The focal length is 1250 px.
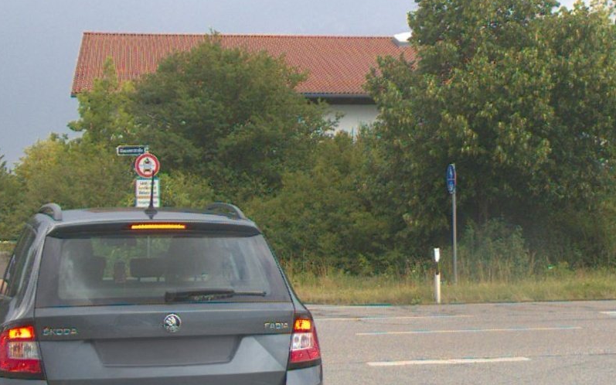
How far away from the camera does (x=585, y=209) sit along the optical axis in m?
33.2

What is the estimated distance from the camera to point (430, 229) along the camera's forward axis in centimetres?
3269

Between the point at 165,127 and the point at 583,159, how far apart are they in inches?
523

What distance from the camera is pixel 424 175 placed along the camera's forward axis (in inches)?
1264

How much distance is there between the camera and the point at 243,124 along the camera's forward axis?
38740 mm

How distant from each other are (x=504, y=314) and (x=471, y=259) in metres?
12.2

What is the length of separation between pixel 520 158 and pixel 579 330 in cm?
1582

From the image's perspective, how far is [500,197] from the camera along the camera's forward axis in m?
33.8

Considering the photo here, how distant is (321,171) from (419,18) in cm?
528

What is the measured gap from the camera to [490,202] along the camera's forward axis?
37929 mm

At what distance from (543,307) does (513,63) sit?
36.1 ft

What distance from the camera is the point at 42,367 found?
5.51 metres

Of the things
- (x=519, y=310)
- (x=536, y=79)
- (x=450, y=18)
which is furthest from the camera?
(x=450, y=18)

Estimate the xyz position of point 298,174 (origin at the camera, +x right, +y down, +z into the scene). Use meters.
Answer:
(-0.26, -0.50, 36.37)

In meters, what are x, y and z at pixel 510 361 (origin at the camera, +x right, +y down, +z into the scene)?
(1.97, 1.57, 12.05)

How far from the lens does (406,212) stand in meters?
32.0

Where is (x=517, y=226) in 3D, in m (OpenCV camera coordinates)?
(5.70, 0.88, 33.72)

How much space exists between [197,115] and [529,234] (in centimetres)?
1039

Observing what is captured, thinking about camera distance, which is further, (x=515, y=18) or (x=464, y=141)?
(x=515, y=18)

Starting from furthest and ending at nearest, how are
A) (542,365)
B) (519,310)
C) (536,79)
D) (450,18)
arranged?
(450,18)
(536,79)
(519,310)
(542,365)

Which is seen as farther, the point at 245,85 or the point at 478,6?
the point at 245,85

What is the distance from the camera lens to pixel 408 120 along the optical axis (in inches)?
1238
